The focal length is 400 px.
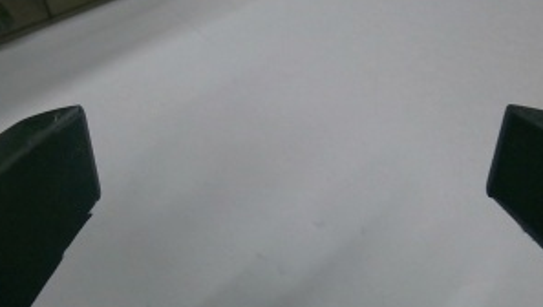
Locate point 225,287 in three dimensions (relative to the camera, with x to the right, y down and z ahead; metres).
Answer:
(-0.016, 0.047, 0.139)

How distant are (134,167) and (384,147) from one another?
11.0 cm

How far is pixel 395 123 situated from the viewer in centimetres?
19.1

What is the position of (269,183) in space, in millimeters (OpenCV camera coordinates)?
(-1, 12, 164)

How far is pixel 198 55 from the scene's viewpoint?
200 millimetres

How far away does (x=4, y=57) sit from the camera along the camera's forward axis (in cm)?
18.3

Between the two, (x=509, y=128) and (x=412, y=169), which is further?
(x=412, y=169)

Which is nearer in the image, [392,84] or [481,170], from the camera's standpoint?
[481,170]

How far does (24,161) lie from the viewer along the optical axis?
0.07 metres

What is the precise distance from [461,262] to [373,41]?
12.7 centimetres

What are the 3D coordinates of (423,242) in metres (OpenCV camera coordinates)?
(0.060, 0.035, 0.158)

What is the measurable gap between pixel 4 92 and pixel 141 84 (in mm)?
58

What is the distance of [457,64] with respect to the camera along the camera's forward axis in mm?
221

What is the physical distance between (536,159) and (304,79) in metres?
0.14

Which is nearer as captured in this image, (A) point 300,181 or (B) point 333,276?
(B) point 333,276

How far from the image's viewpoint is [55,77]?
0.592 ft

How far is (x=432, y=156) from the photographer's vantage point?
183 millimetres

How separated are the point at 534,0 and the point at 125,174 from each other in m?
0.29

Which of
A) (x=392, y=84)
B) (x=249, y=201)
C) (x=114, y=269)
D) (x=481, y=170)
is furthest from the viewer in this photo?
(x=392, y=84)

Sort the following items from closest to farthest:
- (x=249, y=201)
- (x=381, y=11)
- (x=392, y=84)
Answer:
(x=249, y=201)
(x=392, y=84)
(x=381, y=11)

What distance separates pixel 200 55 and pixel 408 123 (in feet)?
0.36

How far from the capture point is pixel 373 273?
14.9 centimetres

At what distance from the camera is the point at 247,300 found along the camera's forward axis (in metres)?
0.14
